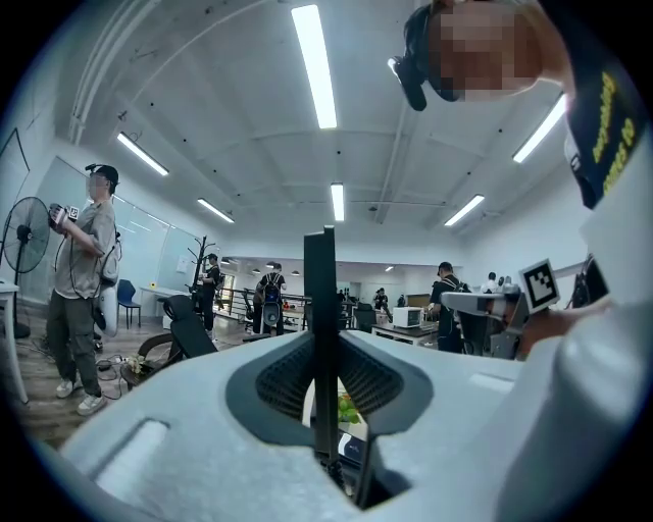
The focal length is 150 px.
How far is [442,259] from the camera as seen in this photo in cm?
419.7

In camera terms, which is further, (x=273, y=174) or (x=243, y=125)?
(x=273, y=174)

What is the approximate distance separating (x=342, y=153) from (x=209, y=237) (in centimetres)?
461.5

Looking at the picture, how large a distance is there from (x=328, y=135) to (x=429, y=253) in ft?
13.883

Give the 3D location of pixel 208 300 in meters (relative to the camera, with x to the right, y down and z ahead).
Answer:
(-2.641, 0.926, 2.906)

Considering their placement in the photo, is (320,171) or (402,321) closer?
(402,321)

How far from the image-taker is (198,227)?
12.562 ft

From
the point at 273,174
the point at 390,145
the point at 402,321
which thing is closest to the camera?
the point at 402,321

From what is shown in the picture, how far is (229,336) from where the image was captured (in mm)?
2778

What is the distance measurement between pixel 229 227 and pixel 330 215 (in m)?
3.706

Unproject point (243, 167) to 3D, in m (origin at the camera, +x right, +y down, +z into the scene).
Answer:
(-1.928, -2.117, 3.015)

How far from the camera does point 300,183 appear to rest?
351.3 centimetres

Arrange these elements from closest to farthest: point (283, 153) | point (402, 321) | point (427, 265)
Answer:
point (402, 321)
point (283, 153)
point (427, 265)

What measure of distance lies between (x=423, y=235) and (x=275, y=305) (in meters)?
4.653

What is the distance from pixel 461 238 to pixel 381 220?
2.987 m

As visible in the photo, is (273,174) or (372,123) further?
(273,174)

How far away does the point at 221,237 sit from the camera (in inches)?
188.73

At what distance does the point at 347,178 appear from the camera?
127.32 inches

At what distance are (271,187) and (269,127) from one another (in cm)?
170.5

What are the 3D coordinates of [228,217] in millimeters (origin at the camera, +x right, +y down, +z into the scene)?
(-2633, -1106, 3645)

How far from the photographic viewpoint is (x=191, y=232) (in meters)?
3.607

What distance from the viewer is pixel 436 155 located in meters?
2.148

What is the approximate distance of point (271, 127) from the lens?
2102mm
